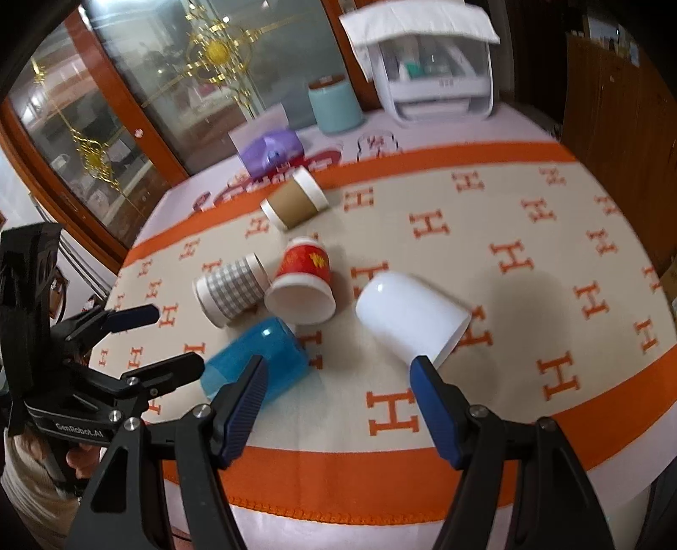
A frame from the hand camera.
Query: Tell me if the brown cup at (294, 203) is wider than 0.1 meters. True or false?
Result: false
Query: please estimate depth for the purple tissue pack at (271, 150)
Give it in meters. Round it.
Result: about 0.48 meters
Query: Who is nearer to the camera, the grey checked cup at (231, 292) or the blue plastic cup at (271, 341)?
Result: the blue plastic cup
